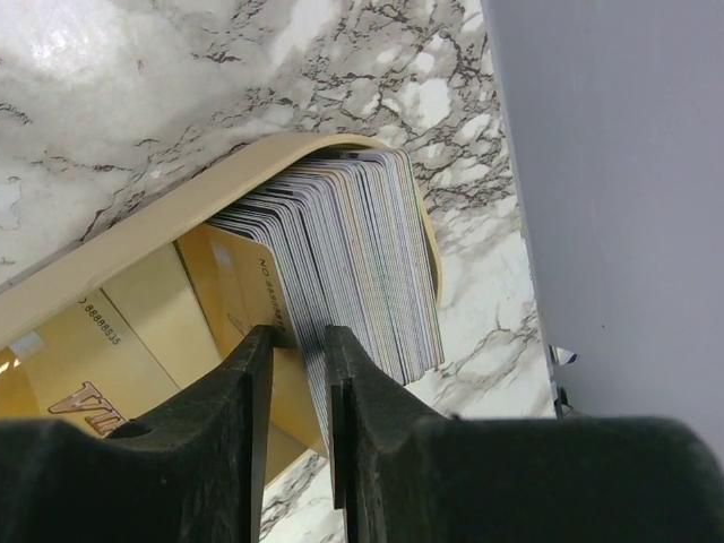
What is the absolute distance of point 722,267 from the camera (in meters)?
0.279

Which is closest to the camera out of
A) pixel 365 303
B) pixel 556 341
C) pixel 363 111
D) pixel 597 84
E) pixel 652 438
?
pixel 652 438

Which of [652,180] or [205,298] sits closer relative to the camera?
[205,298]

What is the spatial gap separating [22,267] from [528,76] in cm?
27.4

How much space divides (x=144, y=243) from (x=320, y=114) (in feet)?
0.317

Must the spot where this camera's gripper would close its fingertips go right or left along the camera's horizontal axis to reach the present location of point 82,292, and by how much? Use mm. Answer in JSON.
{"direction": "left", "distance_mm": 53}

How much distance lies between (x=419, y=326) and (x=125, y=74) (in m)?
0.128

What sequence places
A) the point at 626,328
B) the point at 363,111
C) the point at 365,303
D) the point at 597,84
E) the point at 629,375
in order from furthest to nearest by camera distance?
1. the point at 629,375
2. the point at 626,328
3. the point at 597,84
4. the point at 363,111
5. the point at 365,303

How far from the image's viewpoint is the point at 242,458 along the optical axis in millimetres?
79

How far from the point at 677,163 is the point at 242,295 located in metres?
0.235

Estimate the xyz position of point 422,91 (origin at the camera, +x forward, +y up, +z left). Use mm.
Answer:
(223, 81, -27)

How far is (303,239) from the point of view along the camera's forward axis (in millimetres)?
138

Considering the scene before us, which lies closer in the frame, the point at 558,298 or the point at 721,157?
the point at 721,157

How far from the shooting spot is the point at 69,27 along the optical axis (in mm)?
137

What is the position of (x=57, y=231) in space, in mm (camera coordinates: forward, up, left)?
(149, 13, 98)

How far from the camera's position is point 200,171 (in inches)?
6.78

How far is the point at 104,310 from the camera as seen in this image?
0.160 meters

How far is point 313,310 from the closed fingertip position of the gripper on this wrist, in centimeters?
0.9

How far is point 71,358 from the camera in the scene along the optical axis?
0.157 m

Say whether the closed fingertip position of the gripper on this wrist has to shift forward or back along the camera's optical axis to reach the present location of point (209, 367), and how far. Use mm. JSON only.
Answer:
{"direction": "forward", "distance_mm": 43}

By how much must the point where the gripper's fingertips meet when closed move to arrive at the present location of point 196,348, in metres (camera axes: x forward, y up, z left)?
(0.037, -0.011, 0.046)

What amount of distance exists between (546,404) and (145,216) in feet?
1.081

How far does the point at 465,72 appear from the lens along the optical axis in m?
0.236

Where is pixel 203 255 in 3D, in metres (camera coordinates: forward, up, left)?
(0.160, 0.005, 0.053)

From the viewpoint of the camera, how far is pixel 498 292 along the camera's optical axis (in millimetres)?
301

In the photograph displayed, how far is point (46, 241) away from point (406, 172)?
116mm

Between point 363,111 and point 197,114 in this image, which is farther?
point 363,111
